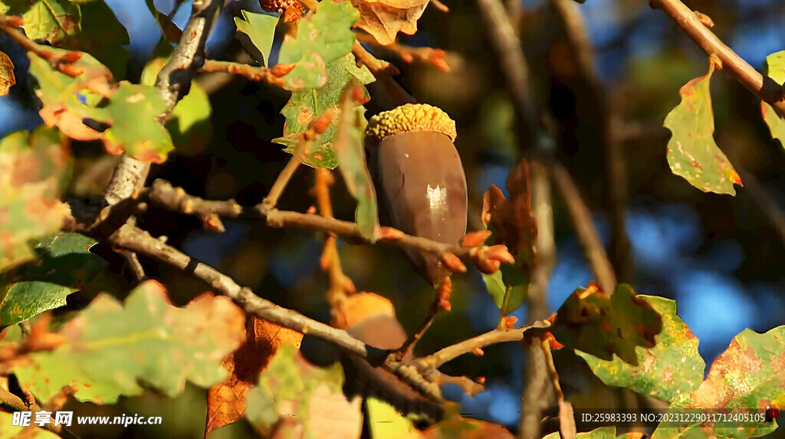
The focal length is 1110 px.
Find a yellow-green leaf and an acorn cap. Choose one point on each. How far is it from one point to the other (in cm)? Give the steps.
Yellow-green leaf: pixel (697, 141), depth: about 19.9 cm
Acorn cap: pixel (409, 122), depth: about 20.9 cm
Gap across the image: about 5.2 cm
Depth gap = 20.9 - 19.9 = 1.0 cm
Distance = sqrt(gap across the image^2 + depth gap^2) = sqrt(5.2^2 + 1.0^2) = 5.3 cm
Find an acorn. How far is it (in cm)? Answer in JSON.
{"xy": [418, 178], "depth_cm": 20.1}
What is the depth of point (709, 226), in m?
0.306
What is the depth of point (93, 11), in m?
0.190
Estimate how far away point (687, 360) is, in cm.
17.7
